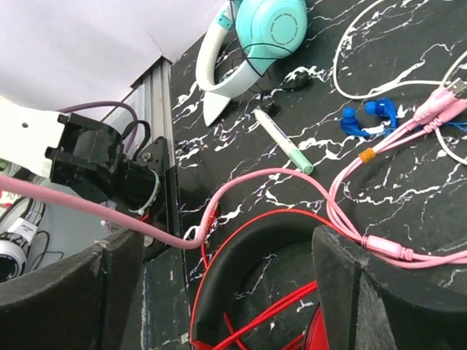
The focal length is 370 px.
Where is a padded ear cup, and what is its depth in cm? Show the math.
Location: (270, 22)
Endpoints: (235, 21), (306, 21)
Size in the image = 306 - 235 = 71 px
Physical size ≈ 8.2 cm
Distance from the camera = focal length × physical size / size in the image = 370 × 8.2 / 71 = 42.7 cm
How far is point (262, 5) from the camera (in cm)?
39.9
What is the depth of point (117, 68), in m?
0.693
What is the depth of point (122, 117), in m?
0.715
